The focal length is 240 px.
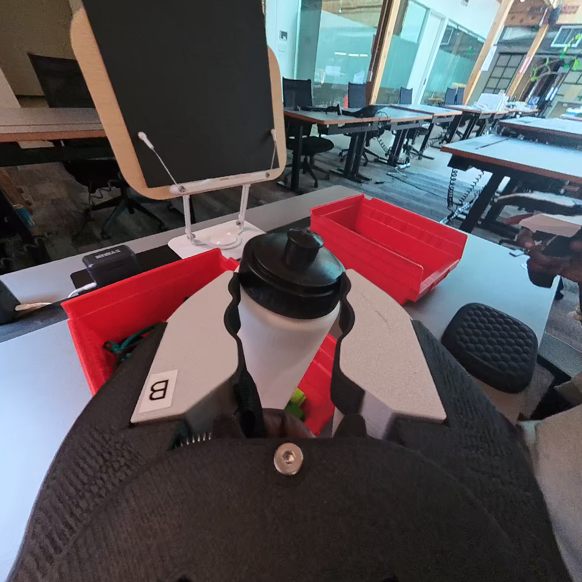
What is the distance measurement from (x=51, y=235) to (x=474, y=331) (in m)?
2.547

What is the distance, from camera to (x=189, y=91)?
15.89 inches

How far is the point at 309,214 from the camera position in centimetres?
78.6

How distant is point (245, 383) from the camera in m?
0.079

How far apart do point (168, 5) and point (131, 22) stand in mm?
65

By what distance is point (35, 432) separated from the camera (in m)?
0.275

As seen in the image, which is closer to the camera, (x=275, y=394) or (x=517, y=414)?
(x=275, y=394)

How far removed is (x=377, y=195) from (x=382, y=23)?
9.030ft

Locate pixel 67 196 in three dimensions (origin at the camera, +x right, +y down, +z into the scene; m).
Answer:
(-2.099, -0.886, 2.290)

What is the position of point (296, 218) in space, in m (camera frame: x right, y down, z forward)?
(0.018, -0.227, 0.760)

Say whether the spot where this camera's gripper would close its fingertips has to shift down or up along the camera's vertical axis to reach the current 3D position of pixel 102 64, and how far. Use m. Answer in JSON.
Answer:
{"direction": "up", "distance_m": 0.299}

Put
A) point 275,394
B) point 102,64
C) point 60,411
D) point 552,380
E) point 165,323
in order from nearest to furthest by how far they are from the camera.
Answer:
point 165,323 < point 275,394 < point 60,411 < point 102,64 < point 552,380

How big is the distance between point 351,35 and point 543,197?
638.7cm

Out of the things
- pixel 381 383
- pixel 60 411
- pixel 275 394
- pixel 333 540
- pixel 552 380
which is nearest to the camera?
pixel 333 540

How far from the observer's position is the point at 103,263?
0.420 m

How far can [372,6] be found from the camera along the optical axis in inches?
176.54

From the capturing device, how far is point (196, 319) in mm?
93

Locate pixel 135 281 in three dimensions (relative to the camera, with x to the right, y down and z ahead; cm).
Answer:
(-21.2, -1.3, 33.4)

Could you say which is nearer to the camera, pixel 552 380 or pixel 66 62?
pixel 552 380

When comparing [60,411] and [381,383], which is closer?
[381,383]

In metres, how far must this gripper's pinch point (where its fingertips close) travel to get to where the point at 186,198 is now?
0.440

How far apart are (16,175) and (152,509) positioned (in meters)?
3.981

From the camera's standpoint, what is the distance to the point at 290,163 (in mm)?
3666

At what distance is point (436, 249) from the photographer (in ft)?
1.889

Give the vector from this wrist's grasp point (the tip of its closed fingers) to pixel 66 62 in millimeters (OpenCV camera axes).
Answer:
(-1465, -1482, 1451)

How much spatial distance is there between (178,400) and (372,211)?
0.696 m

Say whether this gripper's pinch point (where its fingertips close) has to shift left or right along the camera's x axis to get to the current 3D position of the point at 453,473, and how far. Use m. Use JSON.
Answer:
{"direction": "right", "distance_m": 0.034}
